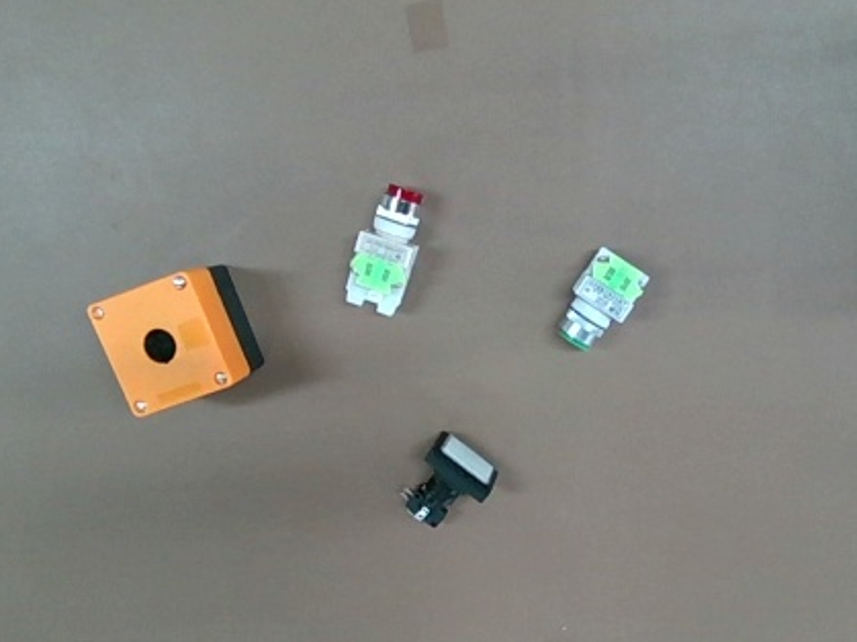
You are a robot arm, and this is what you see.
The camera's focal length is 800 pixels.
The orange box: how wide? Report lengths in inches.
3.5

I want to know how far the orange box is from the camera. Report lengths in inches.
19.5

